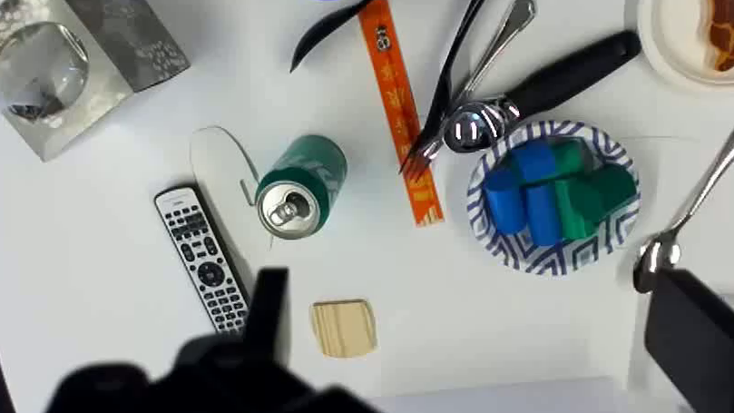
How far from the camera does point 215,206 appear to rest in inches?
27.30

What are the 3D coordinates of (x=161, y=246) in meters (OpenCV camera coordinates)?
(-0.226, 0.044, 0.719)

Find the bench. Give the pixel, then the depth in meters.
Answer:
(65, 260), 0.742 meters

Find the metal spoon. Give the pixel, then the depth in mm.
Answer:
(691,206), 639 mm

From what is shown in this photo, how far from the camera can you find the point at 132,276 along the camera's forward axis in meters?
0.739

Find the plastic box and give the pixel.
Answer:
(519, 408)

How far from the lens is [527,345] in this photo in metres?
0.714

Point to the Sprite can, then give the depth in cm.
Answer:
(308, 177), 55.3 cm

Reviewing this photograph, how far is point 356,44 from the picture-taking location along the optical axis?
615 mm

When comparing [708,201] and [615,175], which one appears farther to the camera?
[708,201]

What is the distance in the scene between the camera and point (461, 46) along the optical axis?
60.7 centimetres

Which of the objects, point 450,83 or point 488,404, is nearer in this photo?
point 450,83

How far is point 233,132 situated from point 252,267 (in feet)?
0.492

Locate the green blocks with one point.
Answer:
(581,206)

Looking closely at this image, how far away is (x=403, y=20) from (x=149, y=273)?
0.390 metres

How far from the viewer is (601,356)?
0.709 meters

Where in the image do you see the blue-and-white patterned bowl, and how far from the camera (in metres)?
(546, 258), 0.639 metres

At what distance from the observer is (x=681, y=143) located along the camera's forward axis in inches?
24.39

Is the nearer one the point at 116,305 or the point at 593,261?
the point at 593,261

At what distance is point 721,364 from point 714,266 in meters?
0.592

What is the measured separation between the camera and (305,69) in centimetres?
62.9

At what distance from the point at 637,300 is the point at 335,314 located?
31.0 cm

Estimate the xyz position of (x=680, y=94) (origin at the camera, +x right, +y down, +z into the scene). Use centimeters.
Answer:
(27.7, -9.9, 60.4)
